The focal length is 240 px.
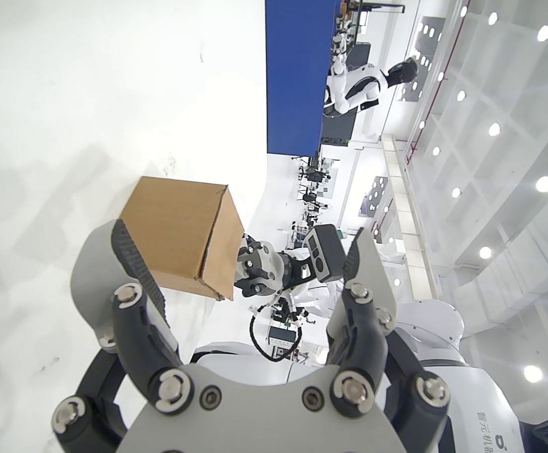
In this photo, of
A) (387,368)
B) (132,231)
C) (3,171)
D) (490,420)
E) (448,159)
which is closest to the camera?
(387,368)

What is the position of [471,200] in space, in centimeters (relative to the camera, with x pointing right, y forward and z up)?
(446.3, 549.5, 59.7)

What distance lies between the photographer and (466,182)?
5.55 m

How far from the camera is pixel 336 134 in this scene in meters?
5.57

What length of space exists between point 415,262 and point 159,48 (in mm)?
7313

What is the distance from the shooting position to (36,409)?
0.432ft

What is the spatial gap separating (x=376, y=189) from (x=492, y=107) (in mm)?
2921

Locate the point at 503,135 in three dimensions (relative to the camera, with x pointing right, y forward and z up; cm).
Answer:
(474.9, 490.7, 189.1)

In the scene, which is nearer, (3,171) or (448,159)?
(3,171)

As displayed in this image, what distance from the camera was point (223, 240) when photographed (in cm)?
20.3

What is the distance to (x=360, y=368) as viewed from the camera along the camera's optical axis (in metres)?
0.07

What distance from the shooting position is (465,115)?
18.393 feet

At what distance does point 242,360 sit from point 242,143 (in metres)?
0.43

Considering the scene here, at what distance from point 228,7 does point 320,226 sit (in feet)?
1.04

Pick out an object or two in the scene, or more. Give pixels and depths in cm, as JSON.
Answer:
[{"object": "blue partition", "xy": [294, 57], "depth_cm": 84.4}, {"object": "white table", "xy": [72, 84], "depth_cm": 13.2}, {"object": "closed brown carton", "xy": [174, 225], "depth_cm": 18.0}]

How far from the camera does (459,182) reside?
5.76 meters

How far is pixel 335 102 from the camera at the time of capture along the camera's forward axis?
2112mm
